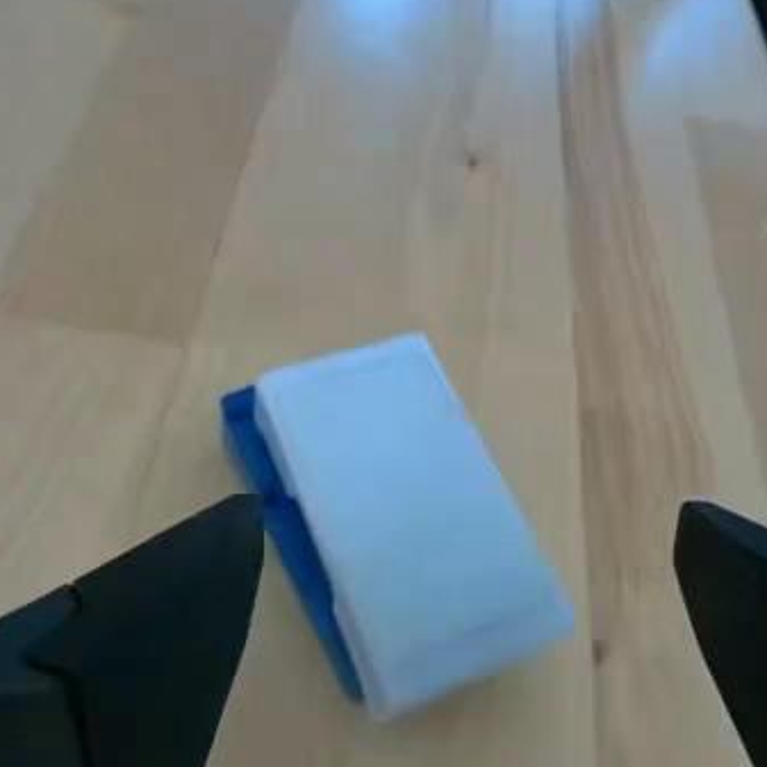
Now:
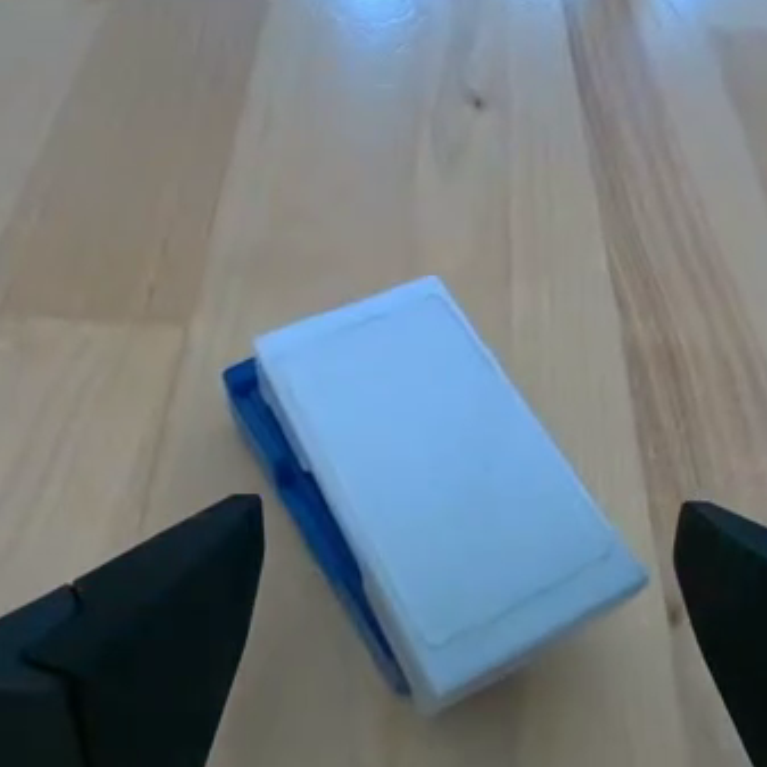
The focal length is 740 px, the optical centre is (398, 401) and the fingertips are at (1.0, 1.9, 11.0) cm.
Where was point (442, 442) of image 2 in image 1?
[414, 485]
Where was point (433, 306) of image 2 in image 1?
[417, 361]
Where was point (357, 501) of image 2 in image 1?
[335, 530]
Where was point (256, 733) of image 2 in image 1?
[225, 728]
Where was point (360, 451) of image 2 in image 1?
[343, 486]
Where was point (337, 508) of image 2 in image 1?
[317, 534]
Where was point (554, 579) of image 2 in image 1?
[500, 615]
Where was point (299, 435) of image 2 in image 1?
[288, 465]
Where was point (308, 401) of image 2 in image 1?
[299, 436]
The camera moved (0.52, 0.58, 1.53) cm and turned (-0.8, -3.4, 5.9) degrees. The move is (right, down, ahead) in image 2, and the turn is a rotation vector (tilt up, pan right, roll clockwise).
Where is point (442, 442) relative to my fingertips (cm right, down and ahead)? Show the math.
Same point in image 1: (414, 485)
Lens distortion: small
Without the rotation = (414, 485) rotated by (0.8, 3.4, -5.9) degrees = (466, 470)
Parallax in y = 470 − 442 = 28 px
Pixels from centre = 470 − 401 = 69 px
Depth = (focal length × move down − pixels from centre × move ahead) / parallax = (740 × 0.58 − 69 × 1.53) / 28 = (429.2 − 105.57) / 28 = 323.63 / 28 = 11.6 cm
Right of the camera = (x − centre x) × depth / focal length = (442 − 398) × 11.6 / 740 = 0.7 cm
Down from the camera = (y − centre y) × depth / focal length = (442 − 401) × 11.6 / 740 = 0.6 cm
Offset = (right, down, depth) − fingertips = (0.7, 0.6, 11.6) − (1.0, 1.9, 11.0) = (-0.3, -1.3, 0.6) cm
Between the fingers? maybe
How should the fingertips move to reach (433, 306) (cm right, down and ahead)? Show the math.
Same point in image 1: (417, 361)
Lens distortion: small
Without the rotation = (417, 361) rotated by (0.8, 3.4, -5.9) degrees = (456, 346)
Parallax in y = 346 − 306 = 40 px
Pixels from centre = 346 − 401 = -55 px
Depth = (focal length × move down − pixels from centre × move ahead) / parallax = (740 × 0.58 − (-55) × 1.53) / 40 = (429.2 − (-84.15)) / 40 = 513.35 / 40 = 12.8 cm
Right of the camera = (x − centre x) × depth / focal length = (433 − 398) × 12.8 / 740 = 0.6 cm
Down from the camera = (y − centre y) × depth / focal length = (306 − 401) × 12.8 / 740 = -1.6 cm
Offset = (right, down, depth) − fingertips = (0.6, -1.6, 12.8) − (1.0, 1.9, 11.0) = (-0.4, -3.5, 1.8) cm
Between the fingers? no
